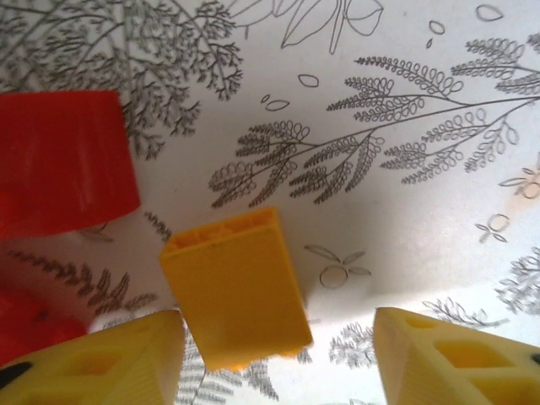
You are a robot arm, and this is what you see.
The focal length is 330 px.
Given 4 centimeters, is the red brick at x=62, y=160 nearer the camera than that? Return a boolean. False
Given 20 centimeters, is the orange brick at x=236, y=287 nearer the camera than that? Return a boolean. True
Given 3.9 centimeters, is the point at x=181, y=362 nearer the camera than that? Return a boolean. False
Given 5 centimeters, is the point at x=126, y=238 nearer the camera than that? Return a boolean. False
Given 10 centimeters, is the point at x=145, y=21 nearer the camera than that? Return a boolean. True
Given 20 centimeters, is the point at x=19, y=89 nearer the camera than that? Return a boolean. True
